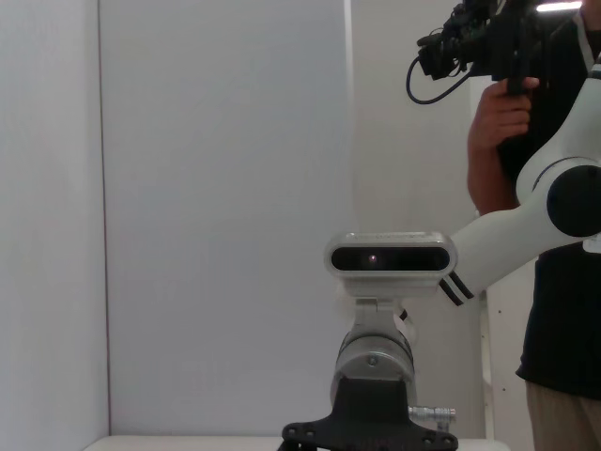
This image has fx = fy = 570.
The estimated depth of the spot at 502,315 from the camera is 167.4 cm.
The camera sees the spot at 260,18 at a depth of 84.9 cm.
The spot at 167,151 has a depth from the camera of 86.3 cm.
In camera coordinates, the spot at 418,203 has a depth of 159.9 cm.
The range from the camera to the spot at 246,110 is 84.9 cm.
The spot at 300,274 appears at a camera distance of 83.2 cm.
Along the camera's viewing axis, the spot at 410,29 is 160.4 cm out.
